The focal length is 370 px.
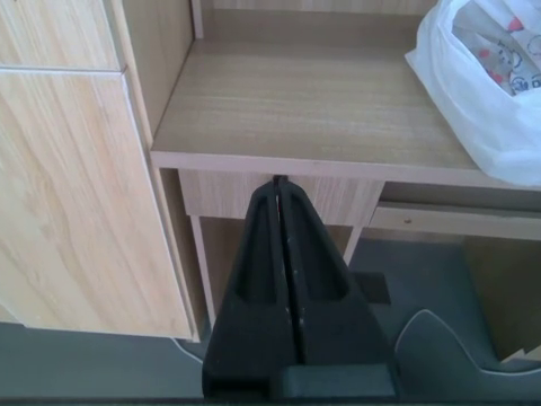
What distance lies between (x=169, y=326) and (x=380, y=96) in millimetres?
561

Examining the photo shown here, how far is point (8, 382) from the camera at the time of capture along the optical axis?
743 mm

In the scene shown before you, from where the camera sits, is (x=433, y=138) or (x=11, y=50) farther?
(x=433, y=138)

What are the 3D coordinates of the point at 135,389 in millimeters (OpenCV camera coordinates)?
(-283, 393, 764)

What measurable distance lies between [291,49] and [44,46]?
35.7 centimetres

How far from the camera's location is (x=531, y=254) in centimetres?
81.3

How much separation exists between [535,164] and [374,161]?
0.498 feet

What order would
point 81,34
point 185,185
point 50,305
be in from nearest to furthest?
point 81,34 → point 185,185 → point 50,305

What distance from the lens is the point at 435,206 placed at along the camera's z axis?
19.95 inches

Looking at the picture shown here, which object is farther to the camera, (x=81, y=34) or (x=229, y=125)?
(x=229, y=125)

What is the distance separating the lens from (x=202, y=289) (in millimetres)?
729

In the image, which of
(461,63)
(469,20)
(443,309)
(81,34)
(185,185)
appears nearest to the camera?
(81,34)

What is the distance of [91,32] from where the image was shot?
1.072 feet

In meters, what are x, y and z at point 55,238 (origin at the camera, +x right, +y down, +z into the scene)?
(-0.321, 0.054, 0.538)

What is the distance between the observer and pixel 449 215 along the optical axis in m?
0.507

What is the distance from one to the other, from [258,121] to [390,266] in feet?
2.242

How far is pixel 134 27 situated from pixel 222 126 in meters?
0.145

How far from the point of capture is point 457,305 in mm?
953

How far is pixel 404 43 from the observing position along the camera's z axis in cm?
61.8

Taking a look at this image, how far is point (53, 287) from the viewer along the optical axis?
0.637 m

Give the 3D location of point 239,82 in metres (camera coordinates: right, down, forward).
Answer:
(-0.043, -0.163, 0.520)

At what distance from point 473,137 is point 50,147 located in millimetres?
464
